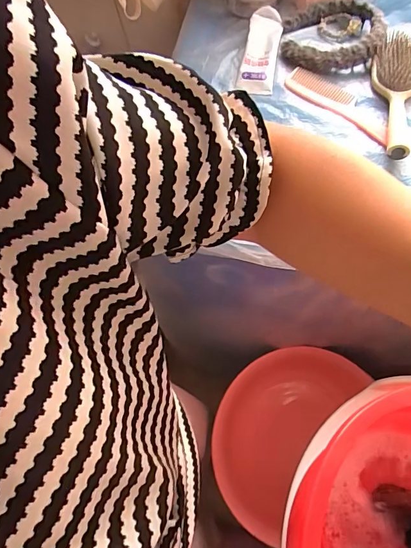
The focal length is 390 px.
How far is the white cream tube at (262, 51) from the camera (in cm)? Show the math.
Edge pixels: (268, 6), (253, 94)
Physical size ≈ 14.2 cm
Size in pixels = √((268 − 253)² + (94 − 6)²) = 89 px
Depth = focal length × physical size / size in pixels = 390 × 14.2 / 89 = 62.2 cm
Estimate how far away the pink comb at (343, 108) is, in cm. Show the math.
Edge pixels: (289, 75), (386, 133)
Physical size ≈ 16.7 cm
Size in pixels = √((386 − 289)² + (133 − 75)²) = 113 px
Depth = focal length × physical size / size in pixels = 390 × 16.7 / 113 = 57.6 cm
